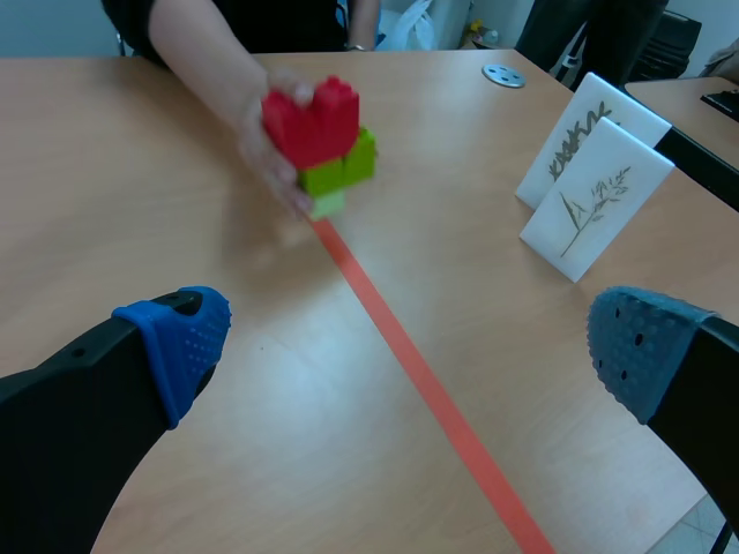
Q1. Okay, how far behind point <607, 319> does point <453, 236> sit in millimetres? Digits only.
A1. 363

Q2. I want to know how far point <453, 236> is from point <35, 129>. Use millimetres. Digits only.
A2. 415

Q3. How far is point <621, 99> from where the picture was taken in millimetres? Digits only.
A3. 415

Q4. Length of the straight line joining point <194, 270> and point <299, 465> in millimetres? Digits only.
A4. 177

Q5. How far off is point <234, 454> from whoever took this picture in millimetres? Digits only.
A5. 280

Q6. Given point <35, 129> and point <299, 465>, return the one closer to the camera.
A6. point <299, 465>

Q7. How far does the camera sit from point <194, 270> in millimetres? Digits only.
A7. 362

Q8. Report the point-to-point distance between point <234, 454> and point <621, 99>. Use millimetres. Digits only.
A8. 441

